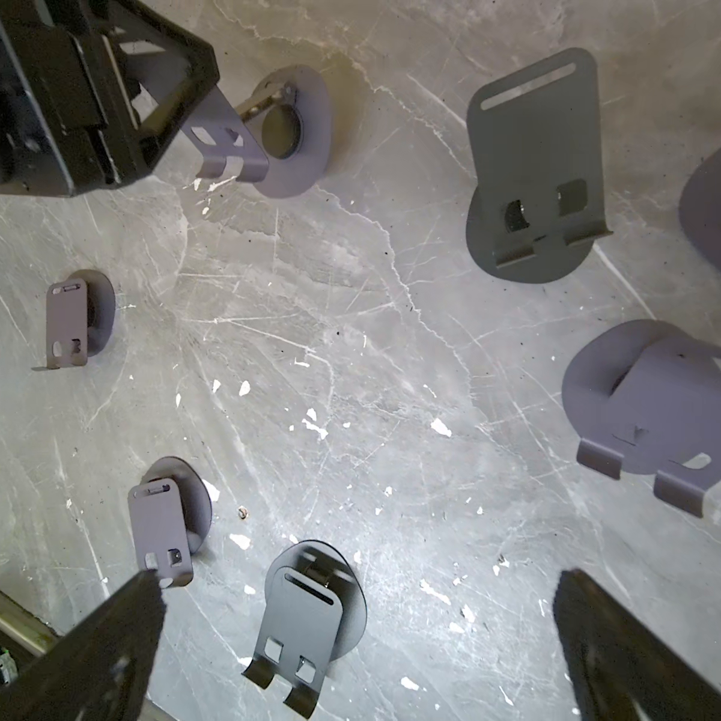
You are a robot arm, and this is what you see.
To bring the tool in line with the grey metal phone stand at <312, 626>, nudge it left.
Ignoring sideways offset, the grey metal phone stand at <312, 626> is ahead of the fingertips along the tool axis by 12 cm.
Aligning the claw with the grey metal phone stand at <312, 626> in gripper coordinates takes 3 cm left and 21 cm down.
